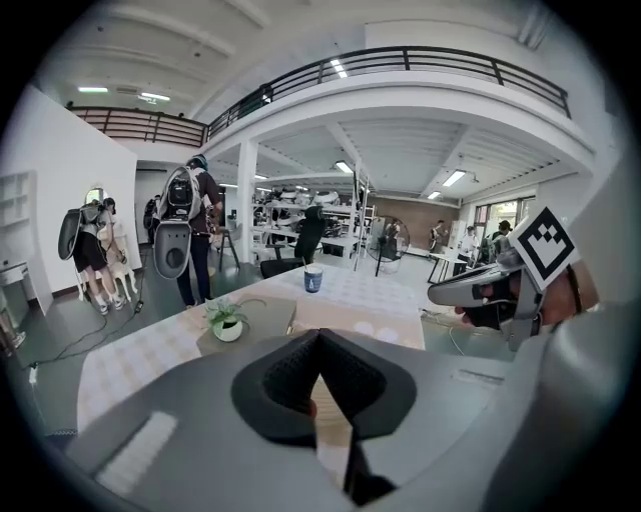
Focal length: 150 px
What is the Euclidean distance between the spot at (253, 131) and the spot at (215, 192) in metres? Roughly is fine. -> 1.8 m
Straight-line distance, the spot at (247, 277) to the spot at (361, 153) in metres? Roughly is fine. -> 3.6 m
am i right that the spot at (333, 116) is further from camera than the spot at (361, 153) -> nope
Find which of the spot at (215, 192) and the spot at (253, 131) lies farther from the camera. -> the spot at (253, 131)
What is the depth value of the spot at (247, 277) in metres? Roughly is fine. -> 2.2 m
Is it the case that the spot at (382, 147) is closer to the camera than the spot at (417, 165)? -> yep
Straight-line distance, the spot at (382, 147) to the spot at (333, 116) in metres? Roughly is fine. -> 1.7 m
